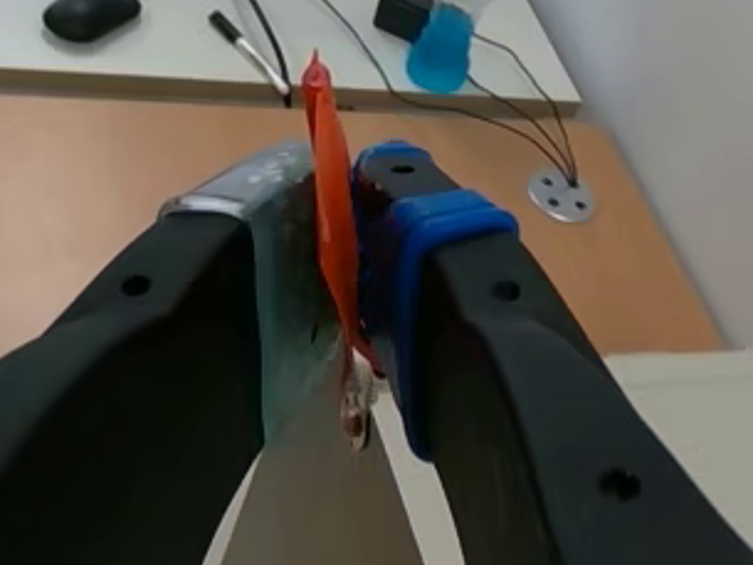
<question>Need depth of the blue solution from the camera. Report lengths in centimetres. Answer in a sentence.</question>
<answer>The distance from the camera to the blue solution is 102.1 centimeters.</answer>
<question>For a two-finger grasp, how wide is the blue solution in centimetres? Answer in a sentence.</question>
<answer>The width across the blue solution works out to 6.3 centimeters.</answer>
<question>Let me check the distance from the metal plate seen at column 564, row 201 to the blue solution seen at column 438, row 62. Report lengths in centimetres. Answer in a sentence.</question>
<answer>The 3D distance between the metal plate seen at column 564, row 201 and the blue solution seen at column 438, row 62 comes to 19.7 centimeters.</answer>
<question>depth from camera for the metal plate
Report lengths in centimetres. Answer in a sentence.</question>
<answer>The camera depth at the metal plate is 97.1 centimeters.</answer>
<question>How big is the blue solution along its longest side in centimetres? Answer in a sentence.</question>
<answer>The overall length of the blue solution works out to 9.1 centimeters.</answer>
